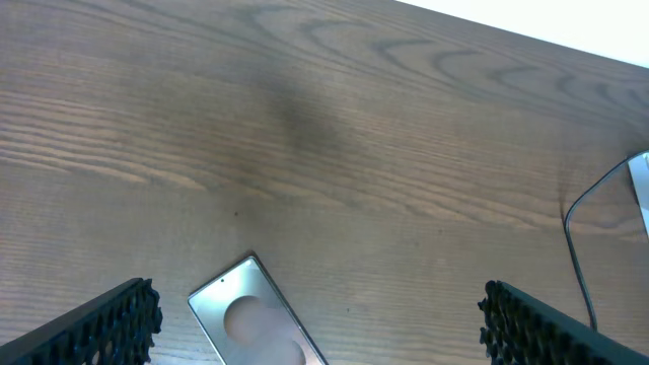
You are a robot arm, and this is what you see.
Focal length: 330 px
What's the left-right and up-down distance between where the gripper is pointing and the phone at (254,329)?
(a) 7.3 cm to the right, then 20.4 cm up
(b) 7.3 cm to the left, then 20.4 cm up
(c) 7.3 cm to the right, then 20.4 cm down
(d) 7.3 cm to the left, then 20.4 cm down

(d)

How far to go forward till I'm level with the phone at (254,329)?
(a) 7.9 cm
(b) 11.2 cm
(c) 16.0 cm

(c)

